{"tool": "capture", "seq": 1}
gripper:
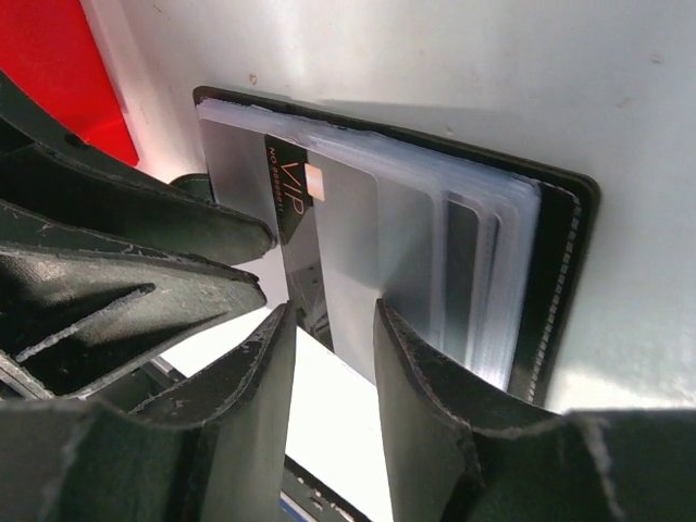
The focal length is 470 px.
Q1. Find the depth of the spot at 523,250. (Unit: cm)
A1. about 11.1 centimeters

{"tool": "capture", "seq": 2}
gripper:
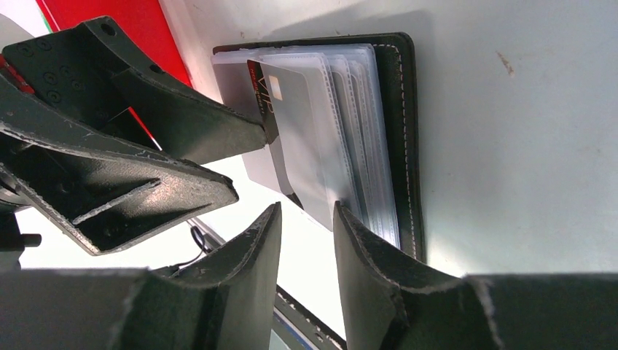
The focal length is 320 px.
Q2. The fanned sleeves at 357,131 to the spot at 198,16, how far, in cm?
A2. about 16.2 centimeters

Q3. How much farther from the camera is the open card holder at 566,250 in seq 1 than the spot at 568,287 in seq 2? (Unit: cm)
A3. 7.4 centimeters

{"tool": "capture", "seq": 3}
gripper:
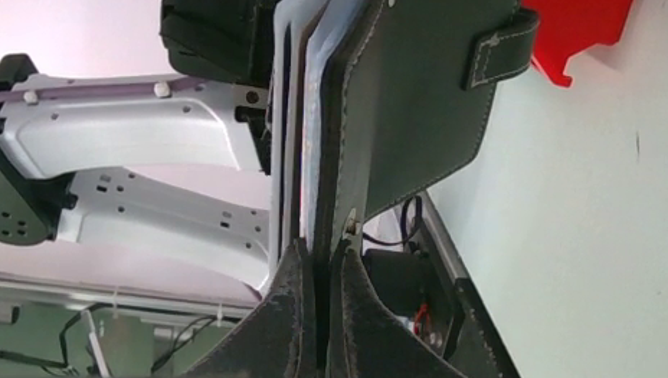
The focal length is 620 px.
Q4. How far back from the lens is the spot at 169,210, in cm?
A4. about 51.0 centimeters

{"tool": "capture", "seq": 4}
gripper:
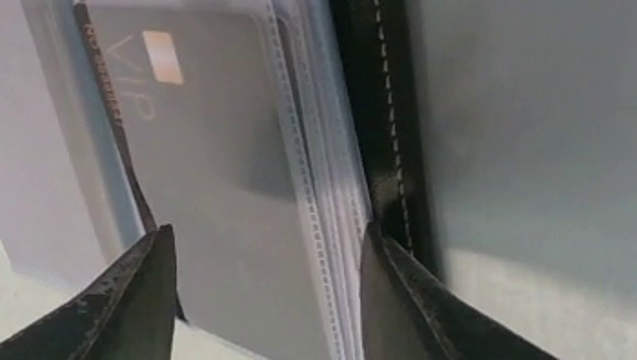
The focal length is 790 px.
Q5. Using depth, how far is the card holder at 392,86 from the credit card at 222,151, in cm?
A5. about 4.1 centimeters

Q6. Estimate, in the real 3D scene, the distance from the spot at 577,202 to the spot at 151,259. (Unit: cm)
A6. about 7.0 centimeters

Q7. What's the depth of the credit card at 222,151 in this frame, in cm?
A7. about 15.7 centimeters

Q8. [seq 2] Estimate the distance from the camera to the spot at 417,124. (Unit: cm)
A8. about 10.7 centimeters

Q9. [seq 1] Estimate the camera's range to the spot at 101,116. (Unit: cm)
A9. about 25.3 centimeters

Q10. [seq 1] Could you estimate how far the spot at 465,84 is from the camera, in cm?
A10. about 11.2 centimeters

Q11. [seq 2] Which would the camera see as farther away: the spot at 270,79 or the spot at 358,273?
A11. the spot at 270,79

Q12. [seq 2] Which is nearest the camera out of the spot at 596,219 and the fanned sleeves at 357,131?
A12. the spot at 596,219

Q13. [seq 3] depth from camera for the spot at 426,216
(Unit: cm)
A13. about 65.4 centimeters

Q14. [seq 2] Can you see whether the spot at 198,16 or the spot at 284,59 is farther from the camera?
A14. the spot at 198,16

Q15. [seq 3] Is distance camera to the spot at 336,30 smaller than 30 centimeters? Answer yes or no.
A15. yes

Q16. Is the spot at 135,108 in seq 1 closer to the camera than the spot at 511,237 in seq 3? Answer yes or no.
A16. yes

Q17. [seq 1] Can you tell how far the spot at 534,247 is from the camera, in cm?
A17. about 11.0 centimeters

